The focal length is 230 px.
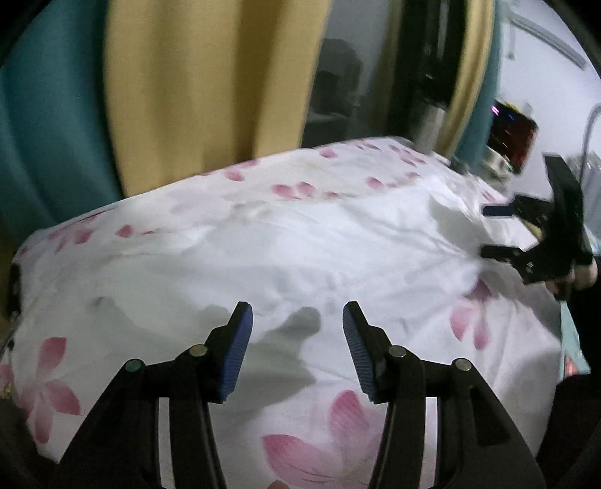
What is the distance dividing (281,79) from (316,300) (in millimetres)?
310

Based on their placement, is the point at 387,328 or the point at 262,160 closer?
the point at 387,328

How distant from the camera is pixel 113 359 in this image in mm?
119

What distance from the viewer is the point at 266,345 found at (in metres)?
0.156

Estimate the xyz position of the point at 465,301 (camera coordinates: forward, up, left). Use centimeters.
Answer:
(20.1, -6.0, -18.5)

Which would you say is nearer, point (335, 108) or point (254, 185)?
point (254, 185)

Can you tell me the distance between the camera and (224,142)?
359mm

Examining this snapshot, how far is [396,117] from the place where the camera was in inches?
36.62

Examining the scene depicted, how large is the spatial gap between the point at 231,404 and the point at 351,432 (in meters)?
0.080

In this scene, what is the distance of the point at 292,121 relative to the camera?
1.186 feet

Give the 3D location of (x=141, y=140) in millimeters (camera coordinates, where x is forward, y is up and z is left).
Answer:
(220, 135, 198)

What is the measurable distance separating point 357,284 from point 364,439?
13.4cm

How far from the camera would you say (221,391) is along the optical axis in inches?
2.50

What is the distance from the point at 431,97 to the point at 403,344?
110.6cm

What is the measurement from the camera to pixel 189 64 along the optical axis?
7.04 inches

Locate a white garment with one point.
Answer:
[301,245]

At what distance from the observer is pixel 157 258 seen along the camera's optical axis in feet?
0.665

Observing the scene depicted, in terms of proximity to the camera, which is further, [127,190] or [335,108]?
[335,108]
